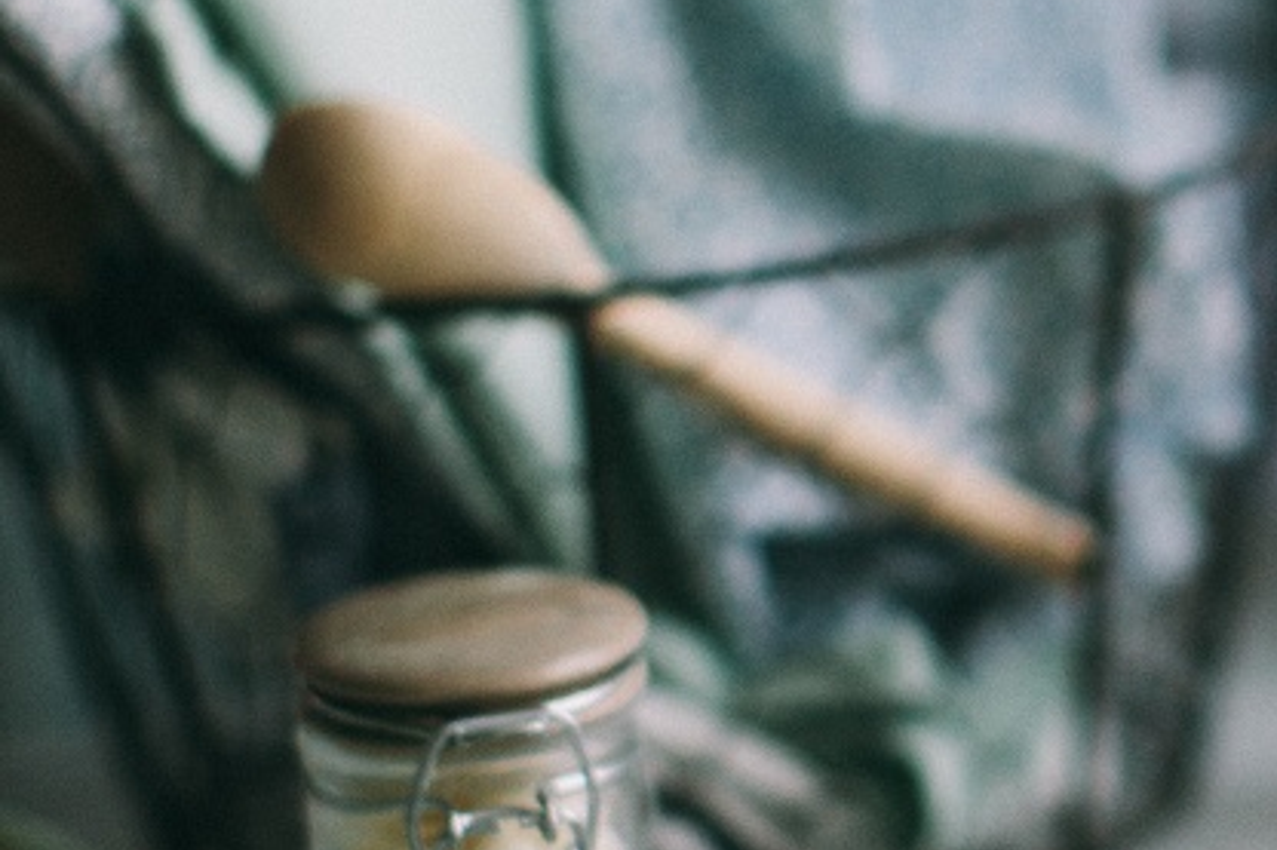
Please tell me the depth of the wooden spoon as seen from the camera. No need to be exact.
78 centimetres

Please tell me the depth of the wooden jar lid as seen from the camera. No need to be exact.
73 centimetres

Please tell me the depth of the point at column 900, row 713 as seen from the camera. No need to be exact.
83 centimetres

